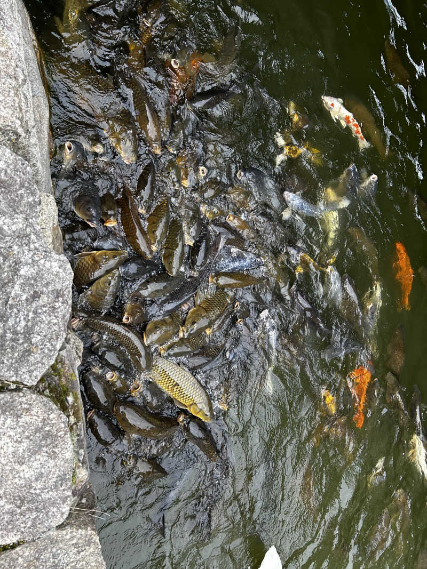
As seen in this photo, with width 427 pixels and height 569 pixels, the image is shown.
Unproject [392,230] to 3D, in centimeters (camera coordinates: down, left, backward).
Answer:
(-68, -225, -536)

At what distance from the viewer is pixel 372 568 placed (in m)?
5.23

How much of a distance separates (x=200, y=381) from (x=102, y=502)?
1.34 metres

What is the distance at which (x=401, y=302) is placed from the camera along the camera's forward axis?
551cm

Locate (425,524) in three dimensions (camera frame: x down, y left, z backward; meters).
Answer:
(3.33, -2.93, -5.90)

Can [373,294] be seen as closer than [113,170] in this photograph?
No

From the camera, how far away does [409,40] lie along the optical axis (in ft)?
17.7

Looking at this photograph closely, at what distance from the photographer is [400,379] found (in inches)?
217

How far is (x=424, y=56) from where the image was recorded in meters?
5.57

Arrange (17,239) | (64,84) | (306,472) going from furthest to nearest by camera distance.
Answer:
1. (306,472)
2. (64,84)
3. (17,239)

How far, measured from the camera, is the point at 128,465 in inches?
147

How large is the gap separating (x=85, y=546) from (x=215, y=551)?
1.78 meters

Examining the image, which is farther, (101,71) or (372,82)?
(372,82)

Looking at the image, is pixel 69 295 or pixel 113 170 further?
pixel 113 170

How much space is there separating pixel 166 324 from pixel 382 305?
9.49 ft

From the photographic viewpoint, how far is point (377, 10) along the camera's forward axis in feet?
16.9

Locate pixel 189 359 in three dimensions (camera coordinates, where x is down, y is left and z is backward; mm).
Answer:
(707, 228, -4000)

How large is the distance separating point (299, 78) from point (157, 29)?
1.61 m

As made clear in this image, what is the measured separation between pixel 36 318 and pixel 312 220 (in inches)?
124

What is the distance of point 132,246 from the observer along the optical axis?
12.3ft

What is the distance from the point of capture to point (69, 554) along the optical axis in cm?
272

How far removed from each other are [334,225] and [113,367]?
287 cm

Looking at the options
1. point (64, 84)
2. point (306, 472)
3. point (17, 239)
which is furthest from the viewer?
point (306, 472)
